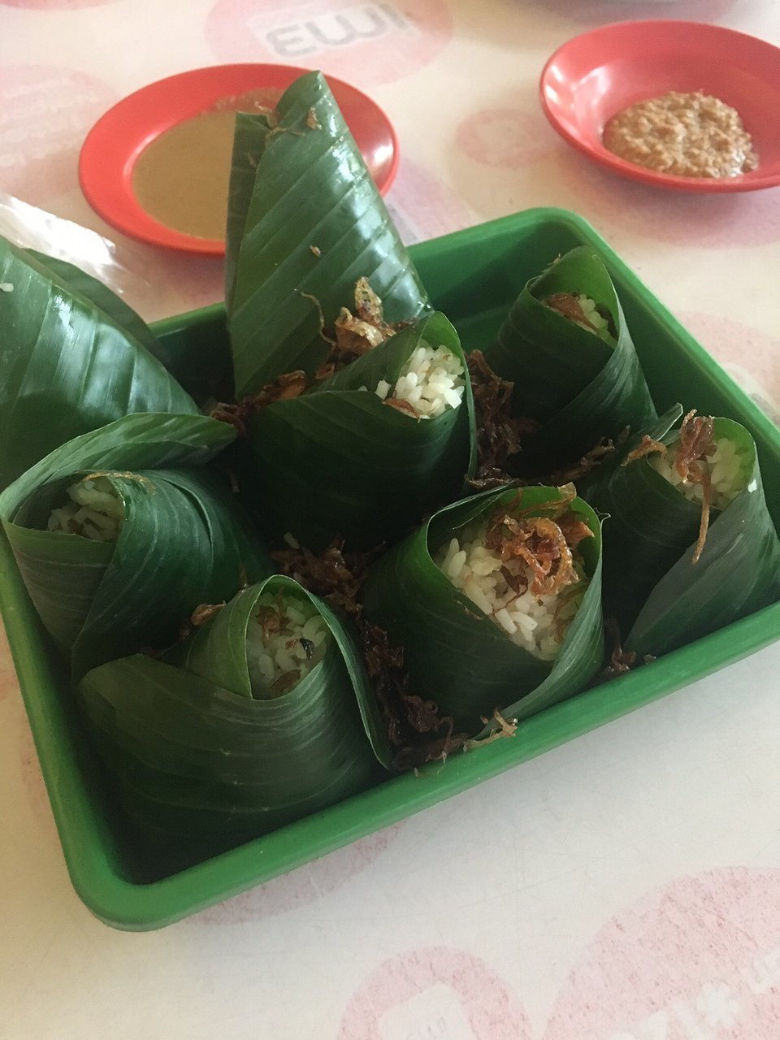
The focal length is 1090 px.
### Roughly how long would you say the dipping sauce in dish seen at (683, 136) is? A rough figure will do.
roughly 61 mm

### wondering how long the round red dish seen at (192, 102) is
A rough figure will do.
roughly 119 mm

### Could you check which is nearer to the camera, the dipping sauce in dish seen at (683, 136) or the banana leaf wrapper seen at (304, 237)?
the banana leaf wrapper

### i need the depth for the round red dish seen at (192, 102)
A rough figure will do.
roughly 448 mm

